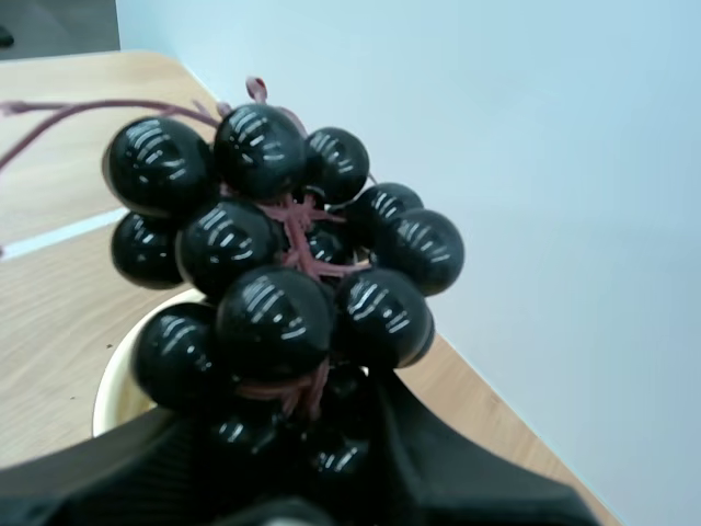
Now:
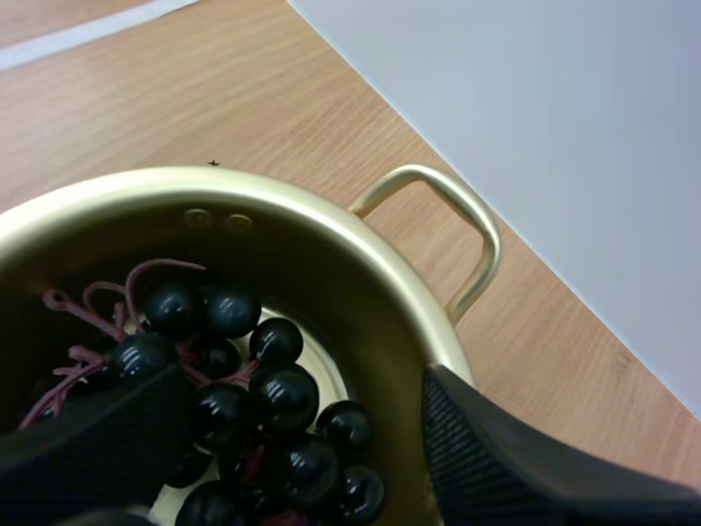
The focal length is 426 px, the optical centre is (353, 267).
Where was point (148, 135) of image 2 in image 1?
hidden
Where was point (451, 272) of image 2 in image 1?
hidden
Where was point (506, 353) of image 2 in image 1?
[419, 392]
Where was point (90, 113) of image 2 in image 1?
hidden
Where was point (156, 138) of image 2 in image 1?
hidden
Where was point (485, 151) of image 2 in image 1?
hidden
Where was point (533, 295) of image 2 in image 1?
[437, 358]
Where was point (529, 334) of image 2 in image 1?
[434, 382]
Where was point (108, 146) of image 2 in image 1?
hidden
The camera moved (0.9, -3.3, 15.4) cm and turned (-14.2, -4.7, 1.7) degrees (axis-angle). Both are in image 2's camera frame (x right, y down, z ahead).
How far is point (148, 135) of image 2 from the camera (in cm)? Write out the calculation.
In image 1: hidden, so can't triangulate
Depth by eye ≈ 21.8 cm
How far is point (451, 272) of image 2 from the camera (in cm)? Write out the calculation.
In image 1: hidden, so can't triangulate
Depth by eye ≈ 23.7 cm
